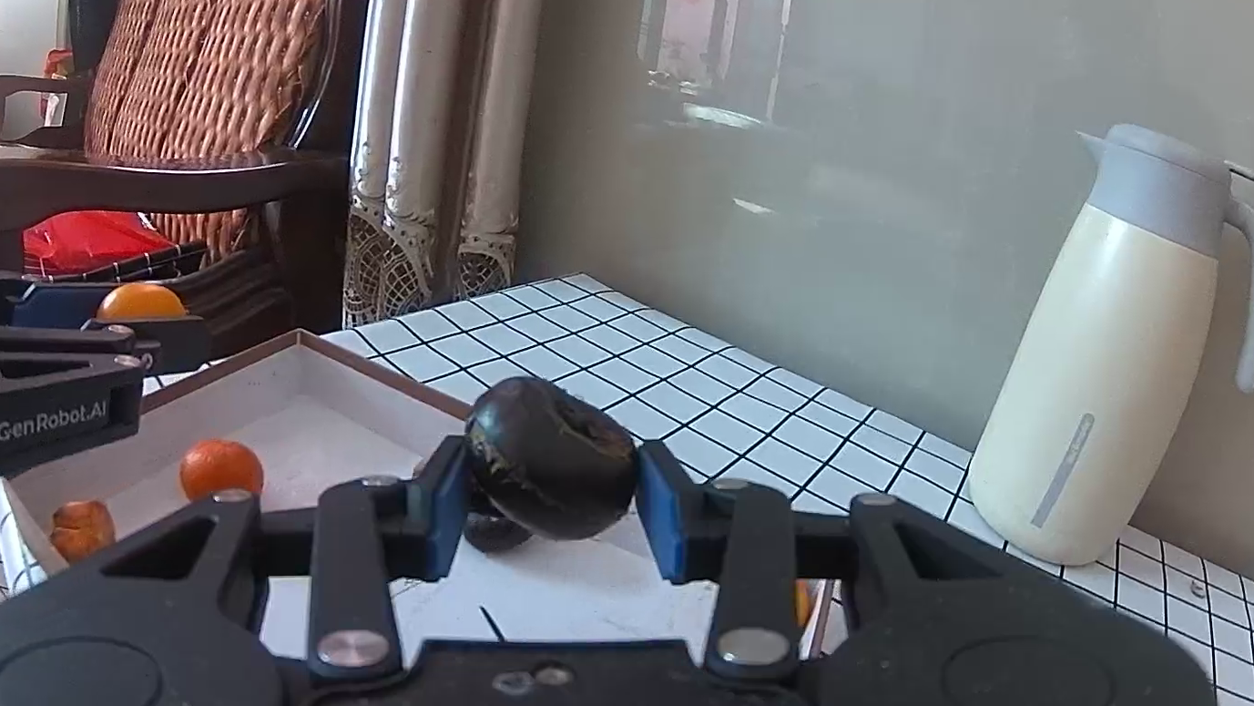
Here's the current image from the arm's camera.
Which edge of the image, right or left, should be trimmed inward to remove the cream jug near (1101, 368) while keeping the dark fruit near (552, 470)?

right

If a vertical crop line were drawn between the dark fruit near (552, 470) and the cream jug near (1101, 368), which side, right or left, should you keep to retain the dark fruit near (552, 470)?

left

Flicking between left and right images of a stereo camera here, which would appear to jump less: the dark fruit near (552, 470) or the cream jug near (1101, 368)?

the cream jug

